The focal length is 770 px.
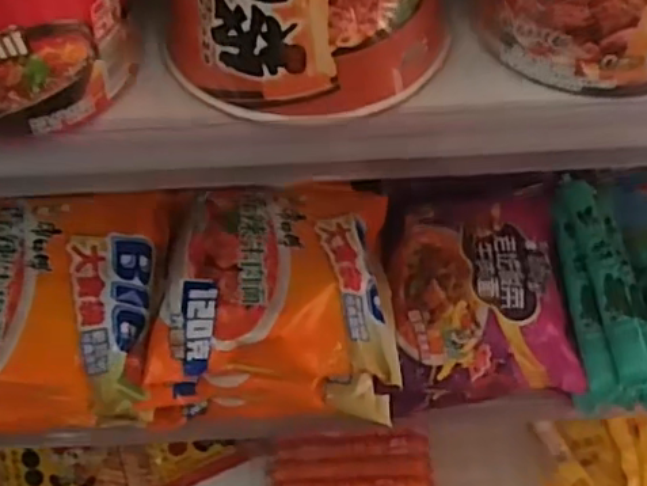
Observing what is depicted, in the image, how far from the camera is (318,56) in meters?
0.328

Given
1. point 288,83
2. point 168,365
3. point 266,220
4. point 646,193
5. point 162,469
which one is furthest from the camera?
point 162,469

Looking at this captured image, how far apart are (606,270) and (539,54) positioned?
0.251 metres

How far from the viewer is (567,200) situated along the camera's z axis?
60.4 cm

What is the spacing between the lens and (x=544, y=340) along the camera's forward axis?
1.807 feet

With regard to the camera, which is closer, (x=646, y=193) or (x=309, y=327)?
(x=309, y=327)

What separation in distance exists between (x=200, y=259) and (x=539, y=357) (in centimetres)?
24.9

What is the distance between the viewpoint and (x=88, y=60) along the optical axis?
0.323 metres

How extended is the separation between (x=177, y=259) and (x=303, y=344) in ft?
0.344

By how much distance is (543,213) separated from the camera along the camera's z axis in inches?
24.36

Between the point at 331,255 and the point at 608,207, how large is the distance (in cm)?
24.3

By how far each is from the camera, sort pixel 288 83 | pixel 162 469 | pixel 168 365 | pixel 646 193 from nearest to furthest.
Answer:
1. pixel 288 83
2. pixel 168 365
3. pixel 646 193
4. pixel 162 469

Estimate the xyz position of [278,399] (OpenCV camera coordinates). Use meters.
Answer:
(-0.032, 0.111, 0.545)

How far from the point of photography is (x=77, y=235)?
1.718ft

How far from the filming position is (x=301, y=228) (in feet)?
1.787

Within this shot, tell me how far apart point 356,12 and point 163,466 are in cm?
65.5

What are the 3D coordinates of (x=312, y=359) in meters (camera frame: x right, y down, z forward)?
(-0.007, 0.075, 0.502)

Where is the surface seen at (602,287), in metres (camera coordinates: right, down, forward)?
(0.199, 0.031, 0.551)

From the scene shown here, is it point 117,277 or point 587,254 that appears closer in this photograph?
point 117,277

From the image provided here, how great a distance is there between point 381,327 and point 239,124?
206 millimetres

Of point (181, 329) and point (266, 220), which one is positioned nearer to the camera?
point (181, 329)

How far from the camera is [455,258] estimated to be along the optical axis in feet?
1.899

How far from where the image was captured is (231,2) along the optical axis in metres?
0.314
